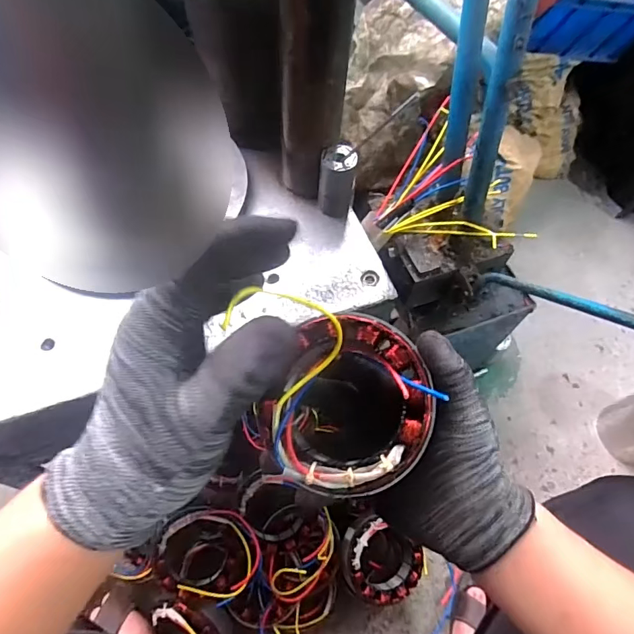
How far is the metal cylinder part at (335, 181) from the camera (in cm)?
49.8
